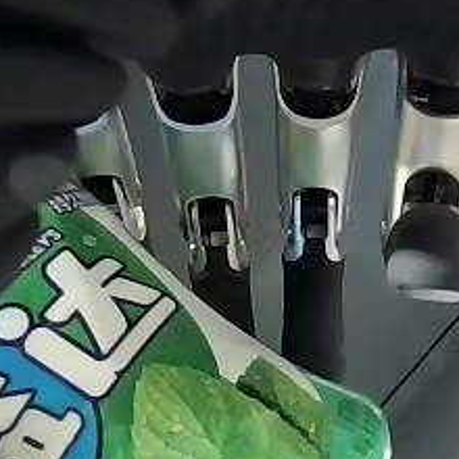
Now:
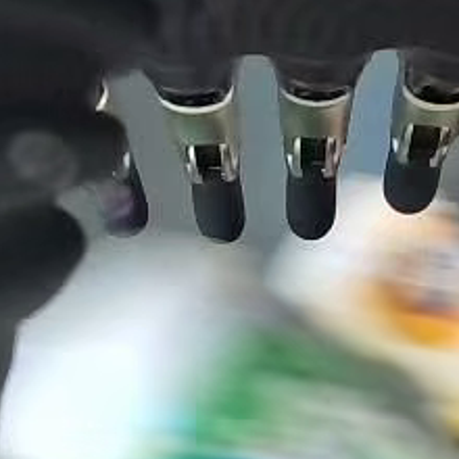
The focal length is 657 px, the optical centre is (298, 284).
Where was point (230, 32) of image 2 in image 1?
on the gripper
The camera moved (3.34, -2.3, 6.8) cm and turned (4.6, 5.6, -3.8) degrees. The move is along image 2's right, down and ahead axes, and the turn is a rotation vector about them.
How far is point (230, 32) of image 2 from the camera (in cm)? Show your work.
Same point in image 1: it moves with the camera, so can't triangulate
Depth ≈ 7.5 cm
